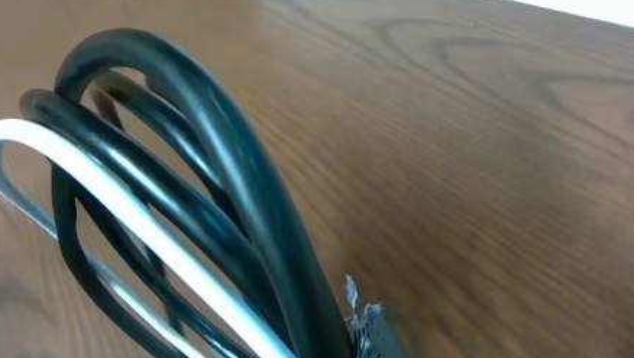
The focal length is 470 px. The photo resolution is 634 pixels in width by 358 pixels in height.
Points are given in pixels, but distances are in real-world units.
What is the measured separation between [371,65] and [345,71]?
0.028 m

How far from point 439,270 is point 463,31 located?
28.5 cm

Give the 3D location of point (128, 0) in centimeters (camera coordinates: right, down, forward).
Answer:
(-32.9, -31.1, 83.2)

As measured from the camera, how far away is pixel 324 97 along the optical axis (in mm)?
476

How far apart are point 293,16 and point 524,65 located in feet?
1.020

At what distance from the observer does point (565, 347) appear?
25.6 cm

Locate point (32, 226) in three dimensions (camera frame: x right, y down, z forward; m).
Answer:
(-0.281, 0.047, 0.472)

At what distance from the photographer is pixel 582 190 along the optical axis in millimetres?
318

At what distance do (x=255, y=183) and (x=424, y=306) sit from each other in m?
0.257

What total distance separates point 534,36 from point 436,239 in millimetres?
249

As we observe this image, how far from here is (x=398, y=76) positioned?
0.464 m

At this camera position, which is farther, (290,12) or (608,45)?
(290,12)

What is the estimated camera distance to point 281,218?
66mm

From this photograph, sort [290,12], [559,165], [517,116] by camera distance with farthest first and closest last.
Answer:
1. [290,12]
2. [517,116]
3. [559,165]

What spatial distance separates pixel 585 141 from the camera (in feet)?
1.131

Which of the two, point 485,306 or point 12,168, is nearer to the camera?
point 485,306

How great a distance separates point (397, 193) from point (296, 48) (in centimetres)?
26.7

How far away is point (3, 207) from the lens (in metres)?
0.509

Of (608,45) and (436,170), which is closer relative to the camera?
(436,170)

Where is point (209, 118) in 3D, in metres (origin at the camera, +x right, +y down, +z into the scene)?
(-0.015, -0.009, 0.068)

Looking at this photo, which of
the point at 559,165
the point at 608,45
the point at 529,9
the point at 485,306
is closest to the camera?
the point at 485,306

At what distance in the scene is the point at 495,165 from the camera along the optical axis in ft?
1.165

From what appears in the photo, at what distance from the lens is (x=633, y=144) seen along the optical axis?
1.086 feet
